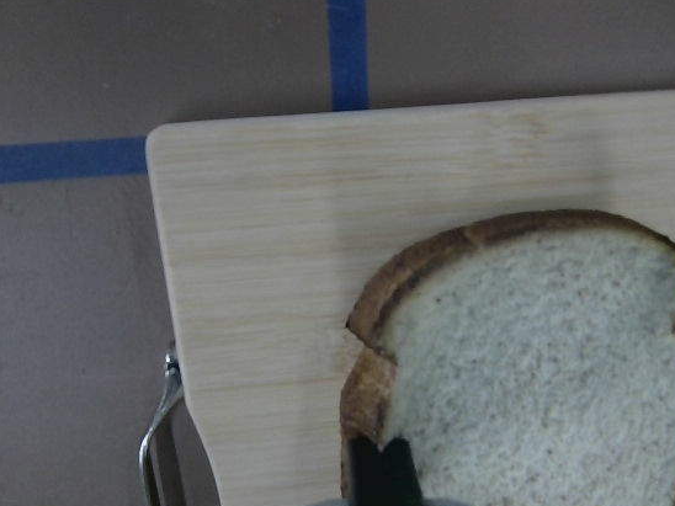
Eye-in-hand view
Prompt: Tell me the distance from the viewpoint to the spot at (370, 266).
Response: 15.8cm

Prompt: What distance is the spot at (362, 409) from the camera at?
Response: 15.5cm

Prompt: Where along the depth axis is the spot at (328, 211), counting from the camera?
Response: 15.3cm

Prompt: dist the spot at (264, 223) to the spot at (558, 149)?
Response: 8.1cm

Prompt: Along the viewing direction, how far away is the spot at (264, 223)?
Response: 15.2cm

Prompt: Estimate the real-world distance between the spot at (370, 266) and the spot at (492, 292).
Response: 3.3cm

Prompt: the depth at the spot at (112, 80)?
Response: 14.9cm

